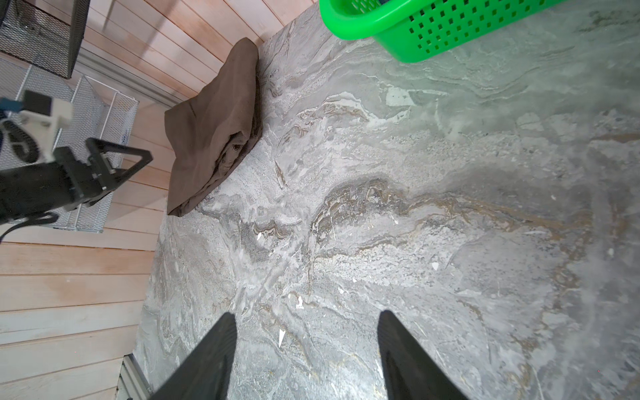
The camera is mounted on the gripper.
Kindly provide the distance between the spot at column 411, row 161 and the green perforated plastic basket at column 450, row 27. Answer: They're about 4.0 inches apart.
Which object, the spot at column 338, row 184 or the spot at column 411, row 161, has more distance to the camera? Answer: The spot at column 338, row 184 is more distant.
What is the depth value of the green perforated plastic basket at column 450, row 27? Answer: Its depth is about 7.0 inches.
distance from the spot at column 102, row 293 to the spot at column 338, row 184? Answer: About 29.1 inches.
